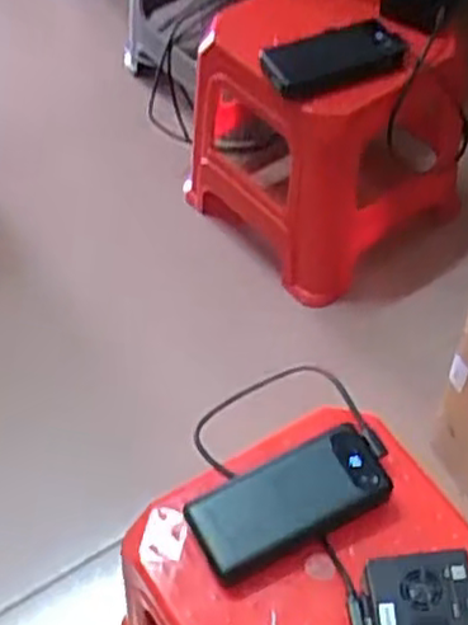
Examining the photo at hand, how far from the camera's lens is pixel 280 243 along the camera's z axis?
3.400 feet

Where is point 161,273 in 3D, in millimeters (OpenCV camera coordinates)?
(-125, -64, 1511)

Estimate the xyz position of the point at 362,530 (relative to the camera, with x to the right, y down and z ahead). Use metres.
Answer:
(0.101, 0.172, 0.651)

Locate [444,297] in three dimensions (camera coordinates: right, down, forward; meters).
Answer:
(0.280, -0.019, 1.127)

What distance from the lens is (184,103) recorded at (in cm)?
117.0

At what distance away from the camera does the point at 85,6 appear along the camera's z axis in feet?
4.460

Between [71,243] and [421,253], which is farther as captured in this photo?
[71,243]

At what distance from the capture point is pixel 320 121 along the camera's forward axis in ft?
3.148

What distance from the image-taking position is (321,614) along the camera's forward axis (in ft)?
2.014

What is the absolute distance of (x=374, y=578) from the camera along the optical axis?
576 mm

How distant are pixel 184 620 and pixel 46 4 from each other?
1110 millimetres

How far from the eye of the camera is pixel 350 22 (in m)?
0.986

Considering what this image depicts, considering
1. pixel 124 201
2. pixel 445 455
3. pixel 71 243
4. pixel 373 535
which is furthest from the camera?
pixel 71 243

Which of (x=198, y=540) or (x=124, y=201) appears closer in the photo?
(x=198, y=540)

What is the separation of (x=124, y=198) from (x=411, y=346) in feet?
2.091

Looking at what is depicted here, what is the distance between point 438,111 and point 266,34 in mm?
225

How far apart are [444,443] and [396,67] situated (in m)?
0.417

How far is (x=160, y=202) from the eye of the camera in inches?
56.93

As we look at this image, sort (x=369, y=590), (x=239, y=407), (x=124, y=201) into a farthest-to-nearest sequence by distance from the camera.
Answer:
(x=124, y=201)
(x=239, y=407)
(x=369, y=590)

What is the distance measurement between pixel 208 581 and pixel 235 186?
21.91 inches

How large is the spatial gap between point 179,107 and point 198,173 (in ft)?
0.368

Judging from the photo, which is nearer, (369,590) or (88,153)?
(369,590)

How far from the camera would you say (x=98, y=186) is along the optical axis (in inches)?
60.17
